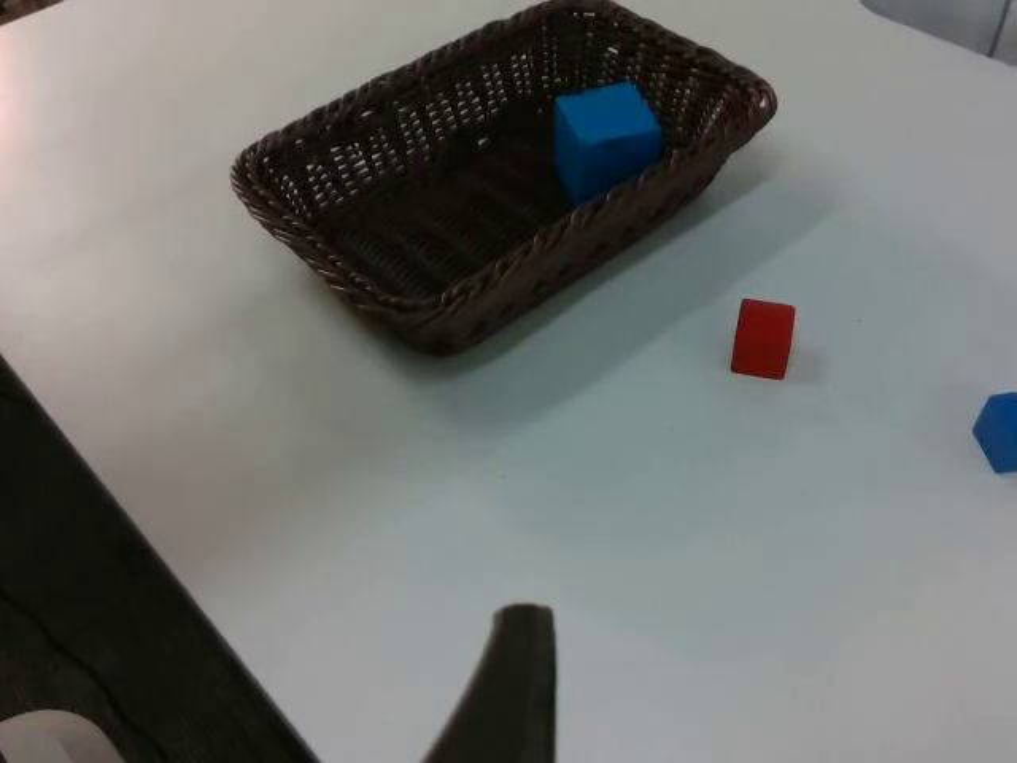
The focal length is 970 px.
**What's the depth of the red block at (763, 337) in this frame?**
~500mm

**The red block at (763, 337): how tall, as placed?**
~31mm

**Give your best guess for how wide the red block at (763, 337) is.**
~28mm

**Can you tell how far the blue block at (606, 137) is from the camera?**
~559mm

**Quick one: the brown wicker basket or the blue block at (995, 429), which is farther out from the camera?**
the brown wicker basket

